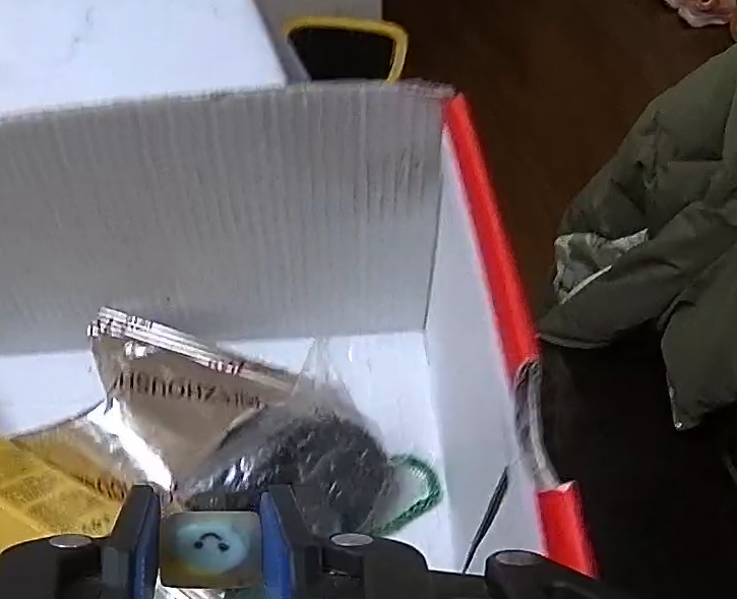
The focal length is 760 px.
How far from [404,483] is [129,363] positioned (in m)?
0.098

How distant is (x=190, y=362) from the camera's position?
0.232 m

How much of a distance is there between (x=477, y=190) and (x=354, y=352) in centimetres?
11.0

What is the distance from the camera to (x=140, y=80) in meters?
0.402

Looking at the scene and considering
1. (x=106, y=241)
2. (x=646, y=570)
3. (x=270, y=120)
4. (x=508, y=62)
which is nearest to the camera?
(x=270, y=120)

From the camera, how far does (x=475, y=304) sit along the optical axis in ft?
0.637

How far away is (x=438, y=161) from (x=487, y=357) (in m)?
0.073

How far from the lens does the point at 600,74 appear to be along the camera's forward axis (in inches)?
69.97

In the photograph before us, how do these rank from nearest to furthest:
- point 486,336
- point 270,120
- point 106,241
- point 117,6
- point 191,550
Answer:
point 191,550 → point 486,336 → point 270,120 → point 106,241 → point 117,6

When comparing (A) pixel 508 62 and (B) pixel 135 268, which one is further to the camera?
(A) pixel 508 62

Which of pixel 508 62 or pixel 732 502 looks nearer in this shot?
pixel 732 502

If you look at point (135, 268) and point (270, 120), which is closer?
point (270, 120)

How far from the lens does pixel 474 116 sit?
1.633 metres

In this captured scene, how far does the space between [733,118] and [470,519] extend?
0.418 meters

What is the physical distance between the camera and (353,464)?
221mm

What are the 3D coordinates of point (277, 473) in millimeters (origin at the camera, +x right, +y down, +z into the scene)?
(-25, 48, 206)

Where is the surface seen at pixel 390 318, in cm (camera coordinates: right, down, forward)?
(0.8, 0.7, 28.3)

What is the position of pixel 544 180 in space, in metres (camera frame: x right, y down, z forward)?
(0.363, -0.239, 1.510)

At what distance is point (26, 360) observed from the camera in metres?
0.274

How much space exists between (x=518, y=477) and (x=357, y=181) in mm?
112

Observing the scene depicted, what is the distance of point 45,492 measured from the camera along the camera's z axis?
18.9 cm

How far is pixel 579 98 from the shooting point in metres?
1.705

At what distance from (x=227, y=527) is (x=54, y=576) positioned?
53mm
